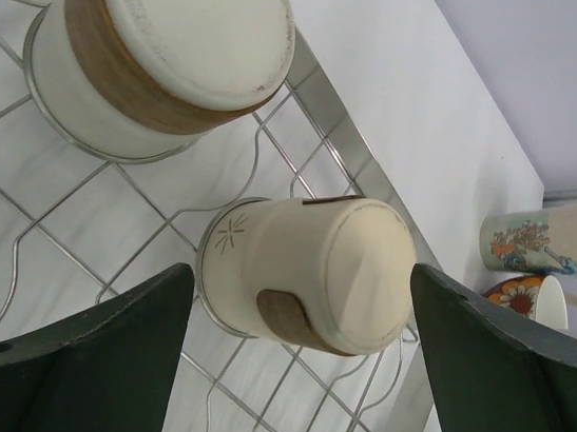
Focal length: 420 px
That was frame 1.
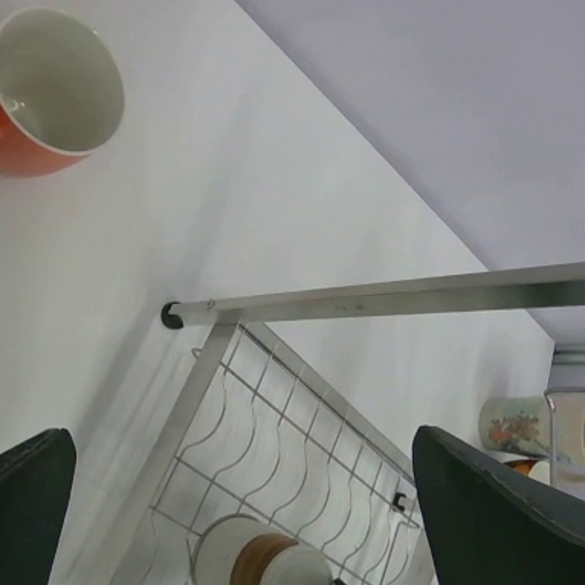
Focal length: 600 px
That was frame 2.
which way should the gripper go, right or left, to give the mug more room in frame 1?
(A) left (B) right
A
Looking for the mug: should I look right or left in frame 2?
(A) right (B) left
B
